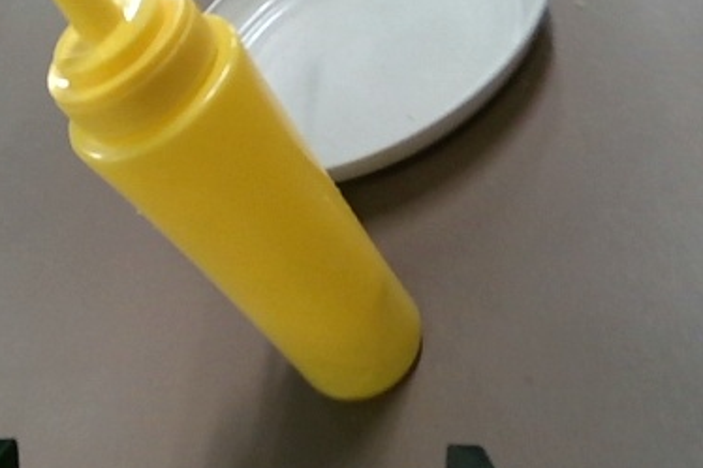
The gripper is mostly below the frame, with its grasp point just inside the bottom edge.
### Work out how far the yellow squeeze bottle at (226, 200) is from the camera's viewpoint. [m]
0.165

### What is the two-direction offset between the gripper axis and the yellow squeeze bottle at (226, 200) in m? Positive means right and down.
-0.003, -0.058

